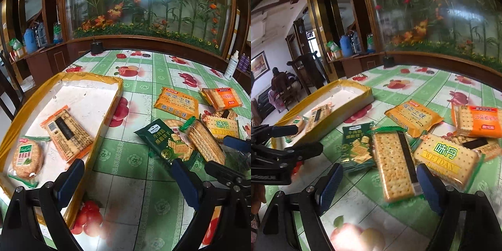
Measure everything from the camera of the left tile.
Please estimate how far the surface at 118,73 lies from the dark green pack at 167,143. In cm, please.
27.1 cm
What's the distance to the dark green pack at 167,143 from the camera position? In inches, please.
6.3 in
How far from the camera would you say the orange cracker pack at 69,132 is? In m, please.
0.176 m
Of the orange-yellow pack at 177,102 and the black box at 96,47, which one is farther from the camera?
The black box
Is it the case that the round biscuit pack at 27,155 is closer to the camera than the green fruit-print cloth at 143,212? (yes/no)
No
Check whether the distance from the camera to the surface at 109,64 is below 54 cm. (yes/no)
Yes
